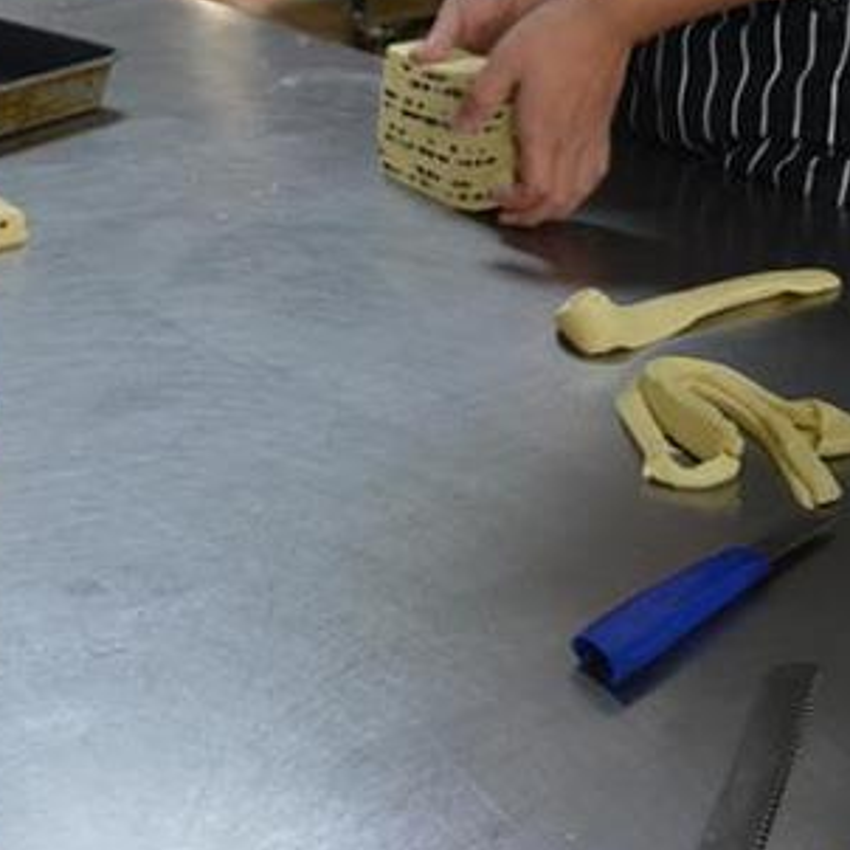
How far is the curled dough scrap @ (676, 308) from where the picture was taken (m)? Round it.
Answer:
1.7 metres.
